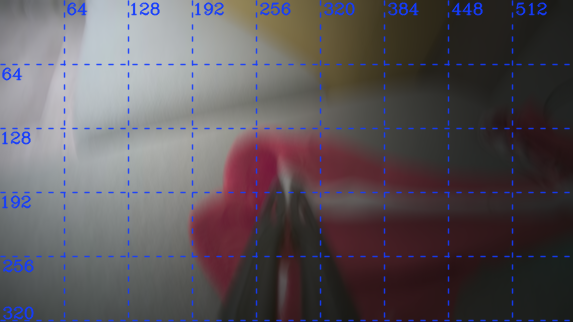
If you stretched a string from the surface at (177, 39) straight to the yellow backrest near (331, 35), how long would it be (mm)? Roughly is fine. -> roughly 397 mm
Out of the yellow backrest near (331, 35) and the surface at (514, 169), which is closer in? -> That would be the surface at (514, 169).
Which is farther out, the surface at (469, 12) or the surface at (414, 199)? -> My answer is the surface at (469, 12).
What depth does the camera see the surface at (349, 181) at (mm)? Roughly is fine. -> I'd estimate 131 mm.
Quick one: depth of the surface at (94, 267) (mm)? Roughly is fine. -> I'd estimate 155 mm.
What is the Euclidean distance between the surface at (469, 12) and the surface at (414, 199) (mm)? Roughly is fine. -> They're about 731 mm apart.
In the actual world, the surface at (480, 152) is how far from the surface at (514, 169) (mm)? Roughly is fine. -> Around 48 mm, point to point.
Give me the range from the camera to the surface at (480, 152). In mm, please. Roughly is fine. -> Estimated at 310 mm.
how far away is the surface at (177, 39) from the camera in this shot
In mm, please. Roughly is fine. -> The depth is 540 mm.
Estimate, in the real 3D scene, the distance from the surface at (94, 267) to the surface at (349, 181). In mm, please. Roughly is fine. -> The distance is about 191 mm.
